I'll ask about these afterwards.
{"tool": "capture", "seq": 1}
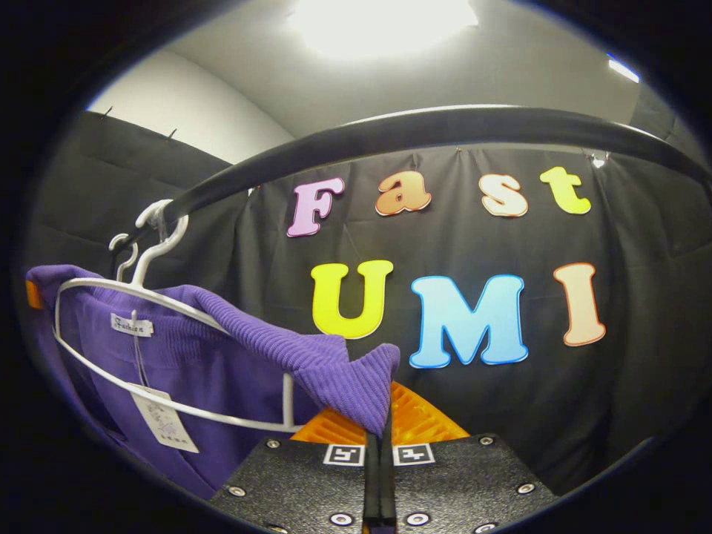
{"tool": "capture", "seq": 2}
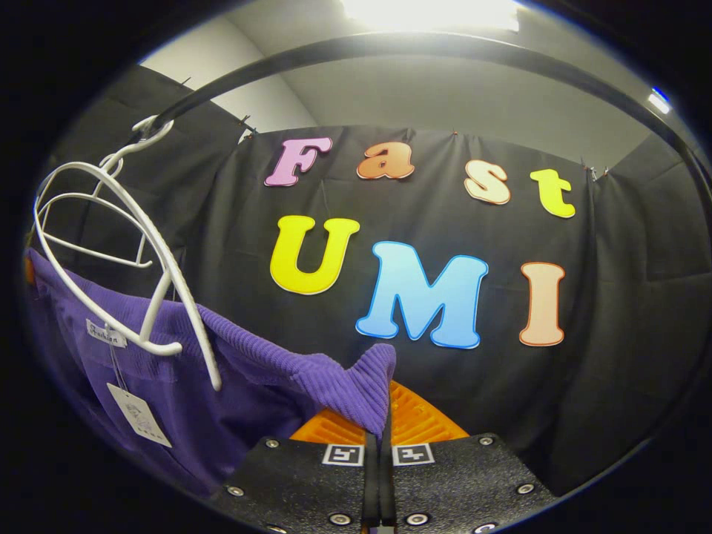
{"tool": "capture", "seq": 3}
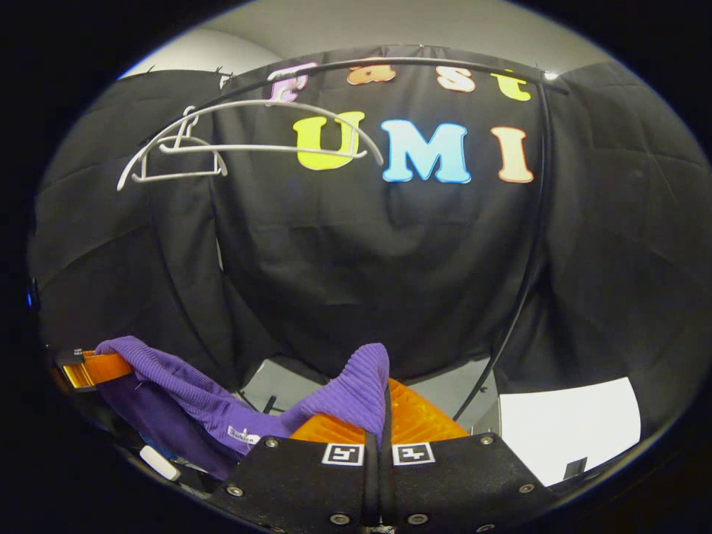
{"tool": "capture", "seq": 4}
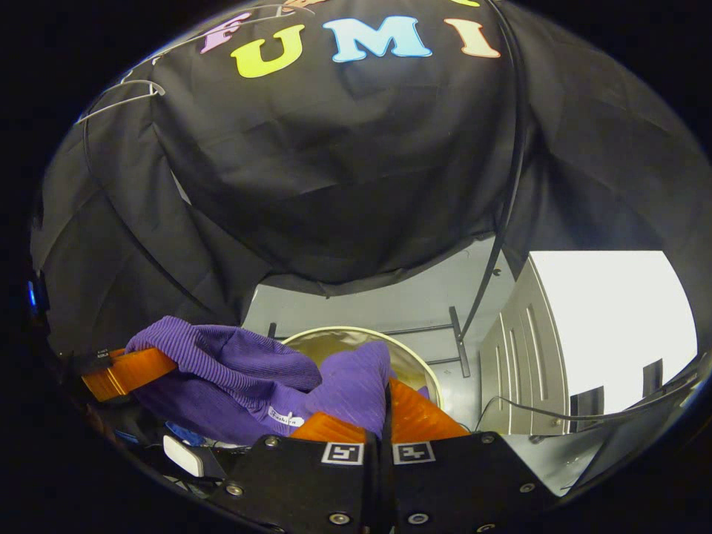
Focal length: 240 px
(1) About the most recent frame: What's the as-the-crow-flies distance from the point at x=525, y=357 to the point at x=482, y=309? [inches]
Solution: 21.7 in
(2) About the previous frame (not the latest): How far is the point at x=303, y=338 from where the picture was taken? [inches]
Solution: 42.8 in
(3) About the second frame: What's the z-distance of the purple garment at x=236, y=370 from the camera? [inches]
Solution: 6.1 in
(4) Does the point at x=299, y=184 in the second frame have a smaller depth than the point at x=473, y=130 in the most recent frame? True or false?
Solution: false
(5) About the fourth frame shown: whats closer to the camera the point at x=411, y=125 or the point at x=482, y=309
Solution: the point at x=411, y=125
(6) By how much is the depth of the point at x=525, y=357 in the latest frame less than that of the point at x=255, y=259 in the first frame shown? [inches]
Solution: 24.4 in
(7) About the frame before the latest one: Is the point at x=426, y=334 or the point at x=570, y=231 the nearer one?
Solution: the point at x=570, y=231
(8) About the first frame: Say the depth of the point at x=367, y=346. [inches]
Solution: 26.7 in
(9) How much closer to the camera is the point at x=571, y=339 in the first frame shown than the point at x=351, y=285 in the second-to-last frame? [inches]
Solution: 19.2 in
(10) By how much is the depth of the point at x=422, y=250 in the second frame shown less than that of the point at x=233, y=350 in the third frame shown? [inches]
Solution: 13.3 in
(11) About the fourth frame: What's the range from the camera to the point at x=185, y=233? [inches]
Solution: 31.8 in
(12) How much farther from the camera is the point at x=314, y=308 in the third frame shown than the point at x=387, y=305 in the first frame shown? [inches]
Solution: 10.6 in
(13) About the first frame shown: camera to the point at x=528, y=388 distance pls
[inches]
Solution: 18.0 in
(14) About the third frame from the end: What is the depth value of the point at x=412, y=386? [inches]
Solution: 22.1 in
